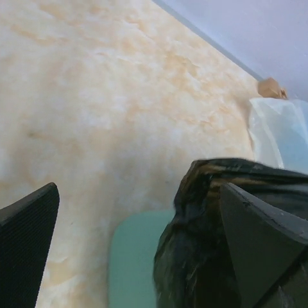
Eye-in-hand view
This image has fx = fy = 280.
distance from camera to the spot at pixel (x=235, y=98) in cm? Answer: I'd estimate 58.3 cm.
What's the camera's distance to the spot at pixel (x=209, y=212) in cm? Answer: Maybe 20.6 cm.
Which is at less depth: the spot at pixel (x=154, y=114) or the spot at pixel (x=29, y=209)? Answer: The spot at pixel (x=29, y=209), it seems.
Under 20 cm from the camera, the spot at pixel (x=41, y=114)? True or false? Answer: false
distance camera the spot at pixel (x=52, y=181)
Answer in cm. Answer: 34.2 cm.
